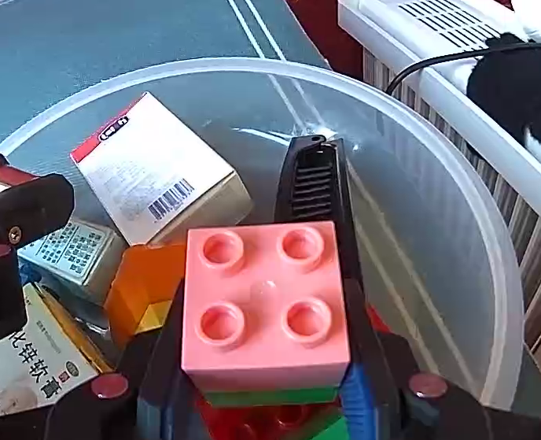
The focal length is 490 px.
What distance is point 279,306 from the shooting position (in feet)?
0.304

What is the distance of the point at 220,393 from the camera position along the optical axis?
0.097 m

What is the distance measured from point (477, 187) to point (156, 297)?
11.4cm

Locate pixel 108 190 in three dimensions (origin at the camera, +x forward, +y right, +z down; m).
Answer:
(0.185, -0.064, -0.011)

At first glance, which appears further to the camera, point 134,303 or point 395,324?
point 395,324

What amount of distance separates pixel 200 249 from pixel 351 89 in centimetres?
12.9

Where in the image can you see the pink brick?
(268, 302)

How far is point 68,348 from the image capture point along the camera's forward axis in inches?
4.90

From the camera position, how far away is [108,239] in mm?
172

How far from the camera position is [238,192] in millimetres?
175

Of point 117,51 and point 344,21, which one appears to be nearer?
point 117,51

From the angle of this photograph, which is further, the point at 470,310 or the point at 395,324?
the point at 395,324

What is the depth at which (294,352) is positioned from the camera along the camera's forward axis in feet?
0.285

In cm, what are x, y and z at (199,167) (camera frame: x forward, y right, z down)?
(17.5, -2.6, -1.9)

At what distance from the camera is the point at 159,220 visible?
0.167m

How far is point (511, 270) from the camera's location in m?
0.140

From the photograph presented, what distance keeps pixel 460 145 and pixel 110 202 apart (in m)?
0.387

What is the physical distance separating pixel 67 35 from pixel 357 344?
1.217ft
